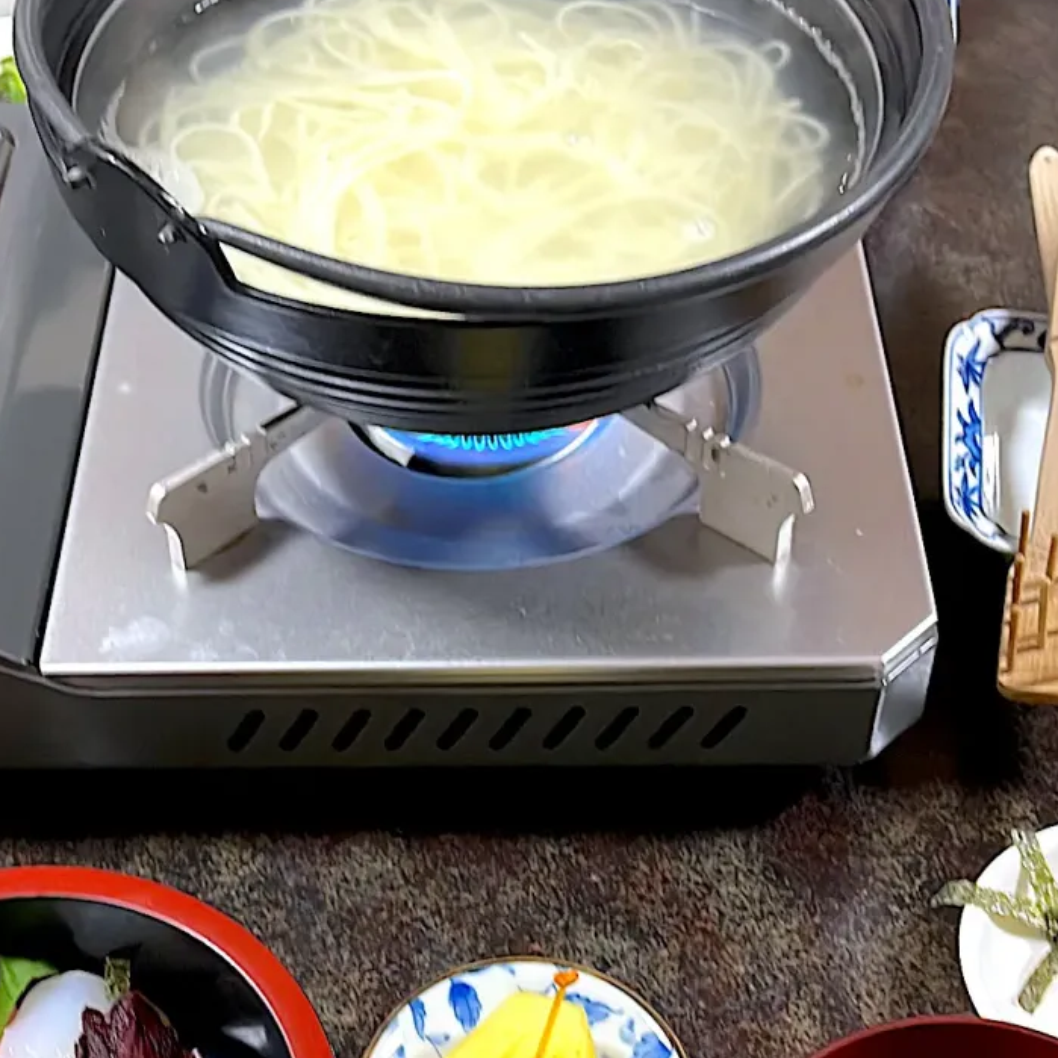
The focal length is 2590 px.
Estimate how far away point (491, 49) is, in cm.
78.2
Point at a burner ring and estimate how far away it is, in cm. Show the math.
Location: (477, 482)
Opposite edges: (218, 447), (748, 432)
Apparent size = sqrt((748 - 218)^2 + (447 - 432)^2) = 530 px
Real size ≈ 15.2 cm
Distance = focal length * real size / apparent size = 2590 * 15.2 / 530 = 74.3 cm
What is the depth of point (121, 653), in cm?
70.4
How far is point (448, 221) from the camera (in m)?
0.73
